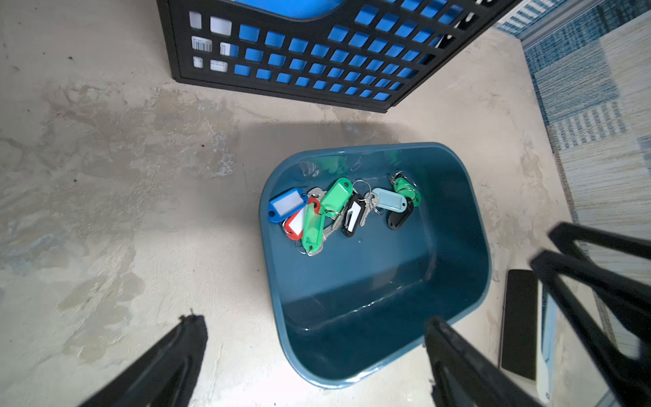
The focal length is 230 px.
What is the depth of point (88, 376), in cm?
15.4
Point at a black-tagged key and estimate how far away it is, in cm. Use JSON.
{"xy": [396, 218], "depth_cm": 28.4}
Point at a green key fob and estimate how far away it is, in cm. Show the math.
Position in the image: (340, 192)
Edges: (324, 214), (348, 179)
Size in pixels = √((348 - 324)² + (214 - 179)²) = 42 px
Physical size ≈ 4.9 cm
Depth = focal length × physical size / size in pixels = 230 × 4.9 / 42 = 26.8 cm
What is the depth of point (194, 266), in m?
0.191
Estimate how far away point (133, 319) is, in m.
0.169
